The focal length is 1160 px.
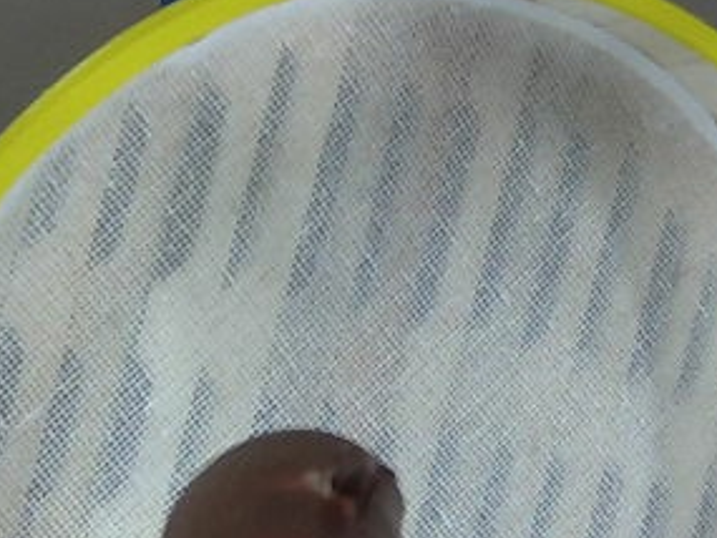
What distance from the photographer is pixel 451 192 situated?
25.5 cm

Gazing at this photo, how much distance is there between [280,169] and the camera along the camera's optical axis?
245 mm

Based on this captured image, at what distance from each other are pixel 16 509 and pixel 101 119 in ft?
0.267

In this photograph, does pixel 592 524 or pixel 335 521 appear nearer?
pixel 335 521

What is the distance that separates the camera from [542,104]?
25.7 cm

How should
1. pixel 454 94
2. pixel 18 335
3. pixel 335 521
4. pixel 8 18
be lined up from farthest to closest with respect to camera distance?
pixel 8 18, pixel 454 94, pixel 18 335, pixel 335 521

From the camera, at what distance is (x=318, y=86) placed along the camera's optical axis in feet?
0.803

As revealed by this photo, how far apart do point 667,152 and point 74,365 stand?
13.9cm

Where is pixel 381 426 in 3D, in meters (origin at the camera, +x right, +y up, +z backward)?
(0.005, -0.035, -0.258)

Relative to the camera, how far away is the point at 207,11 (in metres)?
0.202

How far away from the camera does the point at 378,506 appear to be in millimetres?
145

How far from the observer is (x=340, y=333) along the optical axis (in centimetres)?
25.3

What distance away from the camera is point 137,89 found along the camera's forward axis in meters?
0.223

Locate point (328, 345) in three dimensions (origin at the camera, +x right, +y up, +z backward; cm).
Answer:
(-0.7, -1.7, -25.3)

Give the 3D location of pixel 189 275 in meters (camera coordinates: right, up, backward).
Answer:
(-0.035, -0.001, -0.243)

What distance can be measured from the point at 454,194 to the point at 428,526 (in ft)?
0.245

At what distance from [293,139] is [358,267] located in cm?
3.1

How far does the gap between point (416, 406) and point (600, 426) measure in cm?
4.4

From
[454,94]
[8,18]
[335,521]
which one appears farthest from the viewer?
[8,18]

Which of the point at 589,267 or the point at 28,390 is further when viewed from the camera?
the point at 589,267

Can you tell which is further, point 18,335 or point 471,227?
point 471,227

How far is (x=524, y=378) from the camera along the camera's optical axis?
264 millimetres

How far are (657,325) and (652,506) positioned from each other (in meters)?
0.043
